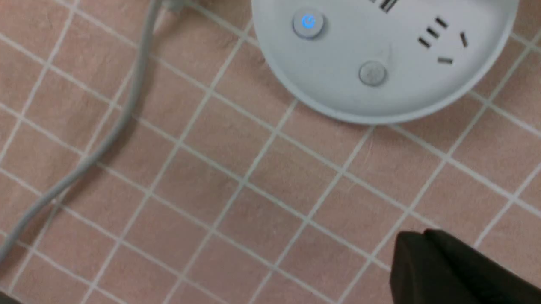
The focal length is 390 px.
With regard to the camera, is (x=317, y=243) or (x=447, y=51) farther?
(x=317, y=243)

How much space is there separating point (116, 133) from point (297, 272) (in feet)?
0.477

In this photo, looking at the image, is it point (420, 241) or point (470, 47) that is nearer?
point (420, 241)

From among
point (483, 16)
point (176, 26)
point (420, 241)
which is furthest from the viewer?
point (176, 26)

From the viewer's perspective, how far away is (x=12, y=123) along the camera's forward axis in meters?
0.246

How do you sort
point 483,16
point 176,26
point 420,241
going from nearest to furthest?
point 420,241 → point 483,16 → point 176,26

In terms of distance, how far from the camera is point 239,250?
0.833 ft

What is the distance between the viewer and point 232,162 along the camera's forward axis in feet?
0.799

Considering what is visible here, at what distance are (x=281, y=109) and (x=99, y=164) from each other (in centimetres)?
12.1

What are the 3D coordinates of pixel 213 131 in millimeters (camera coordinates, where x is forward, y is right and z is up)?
(240, -35, 13)

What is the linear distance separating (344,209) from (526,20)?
0.491 ft

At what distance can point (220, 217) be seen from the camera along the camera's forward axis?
0.250 metres

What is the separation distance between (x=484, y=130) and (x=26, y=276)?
31.2 centimetres

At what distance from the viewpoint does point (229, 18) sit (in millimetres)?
228

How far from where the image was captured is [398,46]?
0.200m

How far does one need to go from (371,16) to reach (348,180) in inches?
3.84

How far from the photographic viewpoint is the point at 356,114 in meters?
0.207

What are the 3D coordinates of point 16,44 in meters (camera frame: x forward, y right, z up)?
(0.237, -0.154, 0.065)

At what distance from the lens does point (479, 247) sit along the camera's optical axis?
24.5 centimetres

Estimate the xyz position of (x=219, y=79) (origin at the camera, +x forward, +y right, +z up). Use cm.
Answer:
(23.4, -3.1, 4.4)

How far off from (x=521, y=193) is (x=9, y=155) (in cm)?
32.3

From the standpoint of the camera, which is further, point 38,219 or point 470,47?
point 38,219

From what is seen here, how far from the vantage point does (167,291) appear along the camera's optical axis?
26.1 centimetres
